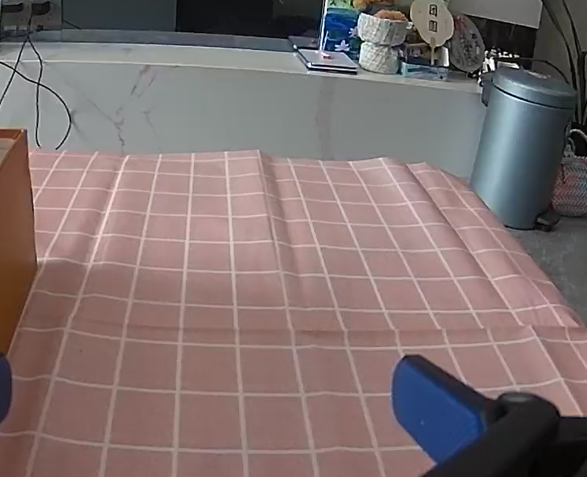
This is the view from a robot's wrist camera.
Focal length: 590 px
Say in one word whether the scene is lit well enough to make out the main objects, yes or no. Yes
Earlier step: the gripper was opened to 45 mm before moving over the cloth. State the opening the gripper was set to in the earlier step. The gripper was opened to 45 mm.
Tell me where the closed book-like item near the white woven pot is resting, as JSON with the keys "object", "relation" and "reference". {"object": "book-like item", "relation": "on", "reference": "ledge"}
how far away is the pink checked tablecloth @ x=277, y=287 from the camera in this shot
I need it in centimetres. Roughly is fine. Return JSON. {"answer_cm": 47}
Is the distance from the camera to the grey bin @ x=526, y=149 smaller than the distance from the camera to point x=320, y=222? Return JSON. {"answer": false}
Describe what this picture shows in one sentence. A pink cloth with a white grid pattern covers a surface in a room, with blue and black gripper parts at the bottom edge, part of a brown box at the left, and a lidded bin and a ledge of small items behind.
